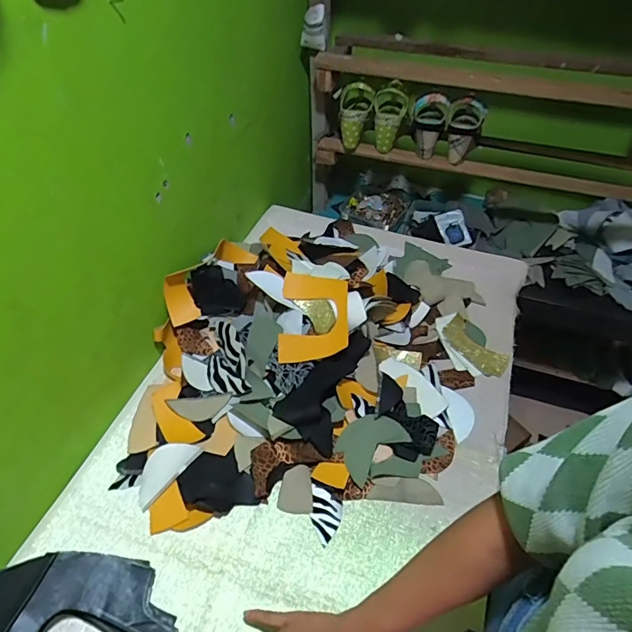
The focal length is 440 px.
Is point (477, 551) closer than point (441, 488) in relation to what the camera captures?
Yes

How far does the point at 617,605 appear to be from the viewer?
215 millimetres

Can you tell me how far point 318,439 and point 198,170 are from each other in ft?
1.721

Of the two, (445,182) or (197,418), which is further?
(445,182)

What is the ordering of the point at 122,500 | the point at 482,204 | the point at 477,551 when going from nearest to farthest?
1. the point at 477,551
2. the point at 122,500
3. the point at 482,204

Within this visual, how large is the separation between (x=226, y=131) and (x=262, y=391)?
485 millimetres

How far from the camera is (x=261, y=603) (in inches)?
22.02

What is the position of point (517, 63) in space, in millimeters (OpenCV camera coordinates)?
(374, -468, 826)

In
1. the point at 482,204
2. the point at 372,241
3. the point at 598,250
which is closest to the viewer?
the point at 372,241

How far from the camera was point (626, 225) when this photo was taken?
113.1cm

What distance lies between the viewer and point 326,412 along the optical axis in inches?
27.15

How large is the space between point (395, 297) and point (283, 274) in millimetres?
212

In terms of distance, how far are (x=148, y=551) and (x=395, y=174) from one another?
1.178 meters

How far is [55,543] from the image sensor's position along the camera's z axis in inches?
23.34

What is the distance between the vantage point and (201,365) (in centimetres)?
76.4

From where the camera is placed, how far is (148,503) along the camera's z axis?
0.635 m

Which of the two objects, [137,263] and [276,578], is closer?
[276,578]

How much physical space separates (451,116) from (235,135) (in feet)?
1.601

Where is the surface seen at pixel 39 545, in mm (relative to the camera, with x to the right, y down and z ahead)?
(-366, 304, 589)

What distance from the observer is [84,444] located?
66.8 cm

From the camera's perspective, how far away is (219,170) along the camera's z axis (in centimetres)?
86.5

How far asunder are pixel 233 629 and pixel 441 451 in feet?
1.222

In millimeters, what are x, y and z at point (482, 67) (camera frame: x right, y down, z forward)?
(320, -478, 854)
